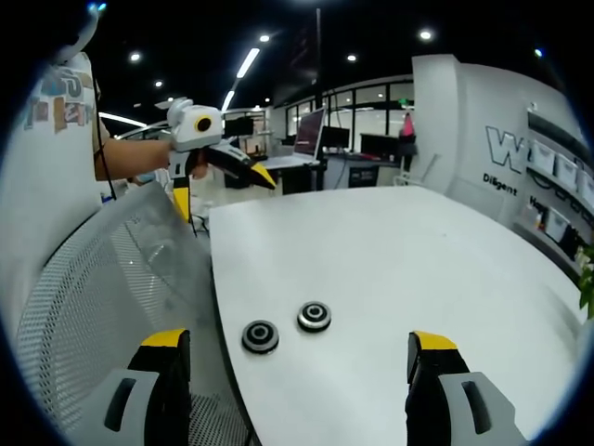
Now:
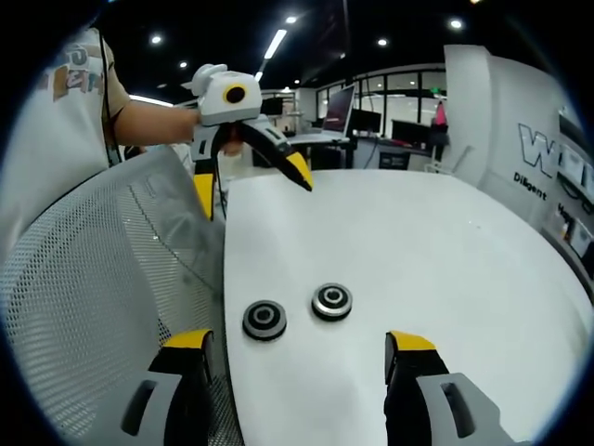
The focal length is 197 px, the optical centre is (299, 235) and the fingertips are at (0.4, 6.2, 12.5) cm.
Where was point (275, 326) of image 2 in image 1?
[269, 341]
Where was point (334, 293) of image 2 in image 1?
[315, 309]
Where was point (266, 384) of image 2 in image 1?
[269, 389]
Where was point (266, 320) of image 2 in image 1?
[262, 336]
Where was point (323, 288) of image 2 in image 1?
[306, 306]
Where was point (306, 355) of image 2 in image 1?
[298, 362]
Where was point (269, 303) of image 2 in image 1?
[263, 322]
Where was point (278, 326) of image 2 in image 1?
[272, 341]
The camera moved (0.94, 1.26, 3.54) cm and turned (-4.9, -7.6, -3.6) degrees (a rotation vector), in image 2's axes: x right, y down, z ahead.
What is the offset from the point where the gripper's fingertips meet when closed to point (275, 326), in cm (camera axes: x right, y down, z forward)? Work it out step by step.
In image 1: (269, 341)
Lens distortion: too large to triangulate
Depth ≈ 16.5 cm
Right of the camera ≈ -2.2 cm
Down from the camera ≈ 8.3 cm
Offset = (right, down, depth) − fingertips = (-2.2, 8.3, 16.5) − (0.4, 6.2, 12.5) = (-2.6, 2.1, 4.0) cm
If I closed now, would that point be between the fingertips? no
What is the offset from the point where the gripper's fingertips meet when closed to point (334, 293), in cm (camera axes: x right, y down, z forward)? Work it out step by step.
In image 1: (315, 309)
Lens distortion: small
Corrected for the turn = (315, 309) rotated by (4.9, 7.6, 3.6) degrees = (337, 293)
Parallax in x = 337 − 334 = 3 px, too small to triangulate
Depth ≈ 19.8 cm
Right of the camera ≈ 3.7 cm
Down from the camera ≈ 6.1 cm
Offset = (right, down, depth) − fingertips = (3.7, 6.1, 19.8) − (0.4, 6.2, 12.5) = (3.3, -0.1, 7.3) cm
If I closed now, would that point be between the fingertips? no
